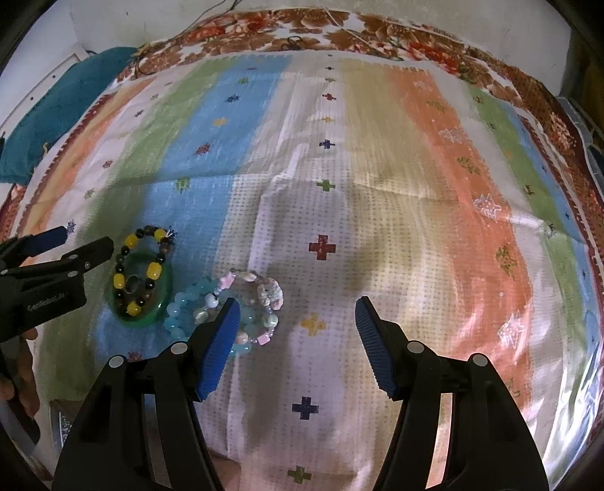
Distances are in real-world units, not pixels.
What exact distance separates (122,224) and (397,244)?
26.9cm

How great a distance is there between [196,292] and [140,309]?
56mm

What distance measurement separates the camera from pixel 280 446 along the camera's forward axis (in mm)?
110

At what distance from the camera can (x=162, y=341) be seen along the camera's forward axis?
0.146 meters

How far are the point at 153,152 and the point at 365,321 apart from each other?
30.6cm

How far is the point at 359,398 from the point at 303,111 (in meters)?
0.296

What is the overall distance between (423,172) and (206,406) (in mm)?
280

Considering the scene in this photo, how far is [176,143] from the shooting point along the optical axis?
24.3 cm

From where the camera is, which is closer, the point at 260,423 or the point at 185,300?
the point at 260,423

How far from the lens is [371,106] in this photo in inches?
10.34

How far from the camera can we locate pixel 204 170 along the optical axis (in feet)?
0.706

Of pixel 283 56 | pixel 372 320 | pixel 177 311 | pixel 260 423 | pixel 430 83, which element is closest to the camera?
pixel 372 320

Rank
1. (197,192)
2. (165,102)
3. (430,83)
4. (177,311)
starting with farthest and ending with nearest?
(430,83)
(165,102)
(197,192)
(177,311)

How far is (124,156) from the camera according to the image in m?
0.244

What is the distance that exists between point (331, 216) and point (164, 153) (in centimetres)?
22.2

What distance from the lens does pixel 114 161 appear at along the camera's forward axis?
0.795 feet

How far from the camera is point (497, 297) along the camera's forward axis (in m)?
0.149

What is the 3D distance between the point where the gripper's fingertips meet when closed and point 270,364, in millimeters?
46

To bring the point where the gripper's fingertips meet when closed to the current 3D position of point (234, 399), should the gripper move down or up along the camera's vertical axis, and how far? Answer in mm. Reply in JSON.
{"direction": "down", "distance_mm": 66}

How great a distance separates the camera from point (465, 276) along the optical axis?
0.159m

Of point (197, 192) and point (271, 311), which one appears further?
point (197, 192)

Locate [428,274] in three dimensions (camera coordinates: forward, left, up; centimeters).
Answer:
(16.1, -9.9, -2.1)

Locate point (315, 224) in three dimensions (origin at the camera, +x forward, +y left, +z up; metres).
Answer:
(0.180, -0.011, 0.017)

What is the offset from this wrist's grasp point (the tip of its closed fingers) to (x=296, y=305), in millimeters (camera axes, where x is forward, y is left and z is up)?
(25, 4, -3)

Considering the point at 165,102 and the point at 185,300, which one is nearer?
the point at 185,300

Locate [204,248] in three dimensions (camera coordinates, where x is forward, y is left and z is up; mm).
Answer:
(178, 79, -1)

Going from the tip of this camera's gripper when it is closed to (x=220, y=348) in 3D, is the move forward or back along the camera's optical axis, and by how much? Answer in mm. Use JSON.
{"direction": "back", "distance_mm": 42}
